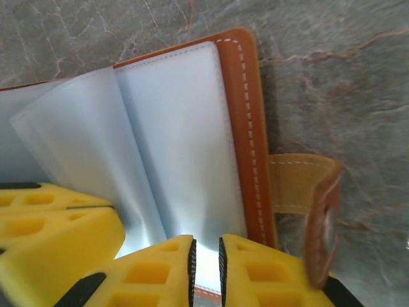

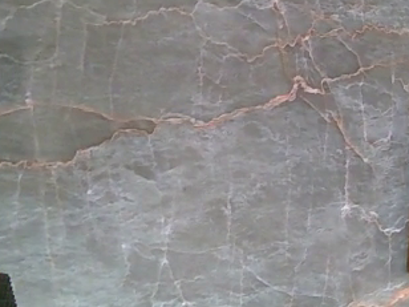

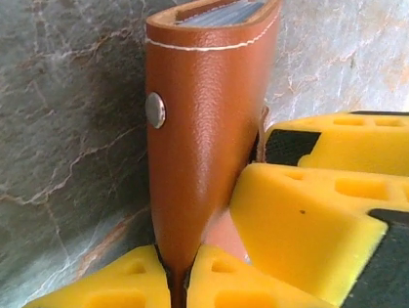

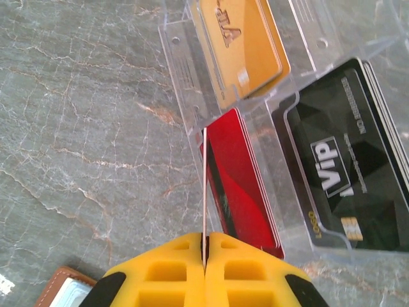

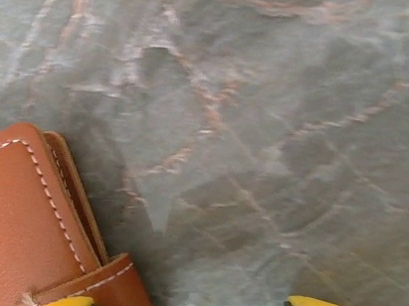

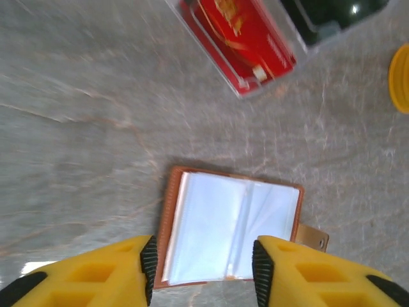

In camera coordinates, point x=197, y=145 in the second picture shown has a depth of 17.3 centimetres.
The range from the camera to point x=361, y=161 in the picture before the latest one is 8.3 centimetres.
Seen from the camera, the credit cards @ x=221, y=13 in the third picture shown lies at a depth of 9.3 centimetres.
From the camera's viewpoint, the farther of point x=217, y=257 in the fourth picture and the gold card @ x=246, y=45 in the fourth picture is the gold card @ x=246, y=45 in the fourth picture.
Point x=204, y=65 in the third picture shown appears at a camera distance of 6.6 centimetres.
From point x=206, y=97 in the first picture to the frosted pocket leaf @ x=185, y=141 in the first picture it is 1.8 centimetres.
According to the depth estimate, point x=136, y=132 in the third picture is 10.5 centimetres from the camera.
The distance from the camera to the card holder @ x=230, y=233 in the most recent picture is 23.3 centimetres.
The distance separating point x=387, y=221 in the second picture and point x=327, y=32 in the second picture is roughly 8.2 centimetres.
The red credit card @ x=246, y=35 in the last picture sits 19.1 centimetres from the camera.
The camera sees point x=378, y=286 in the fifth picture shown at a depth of 8.5 centimetres.
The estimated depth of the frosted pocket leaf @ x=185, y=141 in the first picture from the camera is 9.1 centimetres.
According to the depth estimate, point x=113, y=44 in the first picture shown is 10.7 centimetres from the camera.
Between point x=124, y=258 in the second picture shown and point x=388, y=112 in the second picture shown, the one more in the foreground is point x=124, y=258 in the second picture shown.
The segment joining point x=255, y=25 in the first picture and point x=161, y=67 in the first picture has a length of 3.4 centimetres.
